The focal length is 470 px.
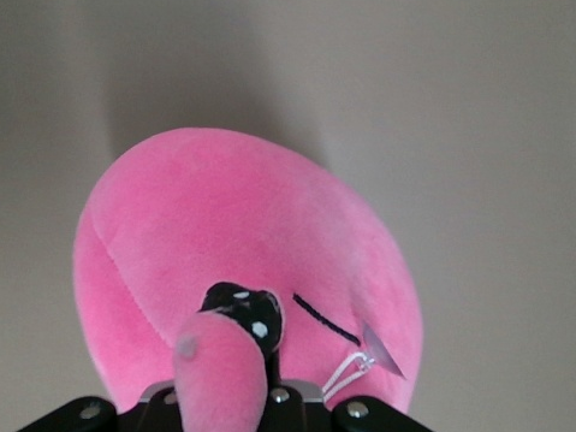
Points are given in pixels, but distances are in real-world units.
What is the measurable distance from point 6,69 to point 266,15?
0.227 metres

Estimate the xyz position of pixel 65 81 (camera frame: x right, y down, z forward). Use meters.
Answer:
(-0.191, -0.115, 0.385)

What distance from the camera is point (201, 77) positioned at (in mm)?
390

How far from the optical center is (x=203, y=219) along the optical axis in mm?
188

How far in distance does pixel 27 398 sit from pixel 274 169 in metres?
0.362

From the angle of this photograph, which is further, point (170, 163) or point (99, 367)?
point (170, 163)

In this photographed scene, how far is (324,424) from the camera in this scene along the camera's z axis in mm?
116

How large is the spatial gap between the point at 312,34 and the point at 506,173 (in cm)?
21.0

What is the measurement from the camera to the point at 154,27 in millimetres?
382

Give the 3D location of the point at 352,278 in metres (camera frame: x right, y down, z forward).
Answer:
(0.031, 0.030, 0.229)

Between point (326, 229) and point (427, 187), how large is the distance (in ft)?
0.730

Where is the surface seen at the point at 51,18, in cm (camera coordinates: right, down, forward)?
(-20.1, -16.7, 37.7)

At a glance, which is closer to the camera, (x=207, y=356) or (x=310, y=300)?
(x=207, y=356)

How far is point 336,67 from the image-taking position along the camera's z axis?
39.5cm

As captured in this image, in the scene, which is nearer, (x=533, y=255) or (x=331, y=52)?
(x=331, y=52)

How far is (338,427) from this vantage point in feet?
0.367

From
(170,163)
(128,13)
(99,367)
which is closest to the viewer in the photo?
(99,367)

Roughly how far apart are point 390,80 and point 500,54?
9.9 centimetres

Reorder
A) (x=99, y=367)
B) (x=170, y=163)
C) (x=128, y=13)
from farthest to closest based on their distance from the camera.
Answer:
(x=128, y=13) > (x=170, y=163) > (x=99, y=367)

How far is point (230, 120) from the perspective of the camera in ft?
1.301

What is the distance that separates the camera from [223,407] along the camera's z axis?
0.106 m

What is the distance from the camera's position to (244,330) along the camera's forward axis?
0.378 ft

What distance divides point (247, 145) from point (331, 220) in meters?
0.056
